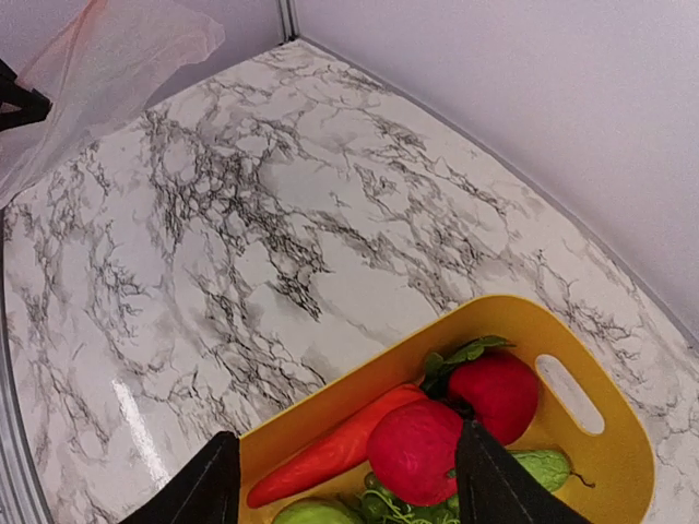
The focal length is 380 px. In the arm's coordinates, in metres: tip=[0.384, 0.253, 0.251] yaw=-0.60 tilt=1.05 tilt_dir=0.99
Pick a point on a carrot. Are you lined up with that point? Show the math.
Carrot: at (335, 452)
Where the gripper would land, going straight down: (356, 472)
Gap right in the image ~ -0.016 m
Gap up in the image ~ 0.016 m
Image right, in the arm's axes = (cos(yaw), sin(yaw)) = (cos(-0.60), sin(-0.60)) = (0.825, -0.565)
Image up, in the arm's axes = (-sin(yaw), cos(yaw)) = (0.565, 0.825)
Move = gap right * image right + gap up * image up = -0.016 * (0.825, -0.565) + 0.016 * (0.565, 0.825) = (-0.004, 0.022) m
New position = tip + move = (0.384, 0.253) + (-0.004, 0.022) = (0.380, 0.275) m
Distance to move = sqrt((-0.004)**2 + 0.022**2) = 0.022 m
Lined up (within 0.02 m)? 0.022 >= 0.02, so no
